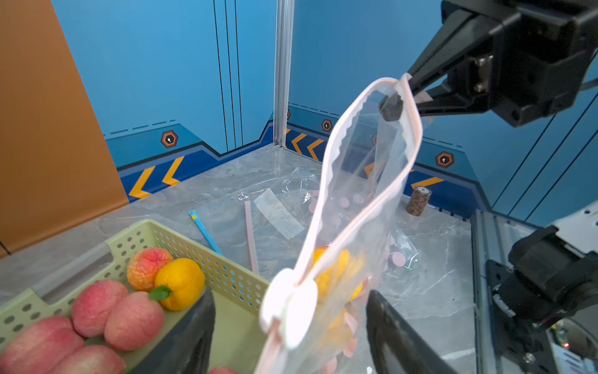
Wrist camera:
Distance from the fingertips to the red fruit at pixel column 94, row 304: 32 cm.
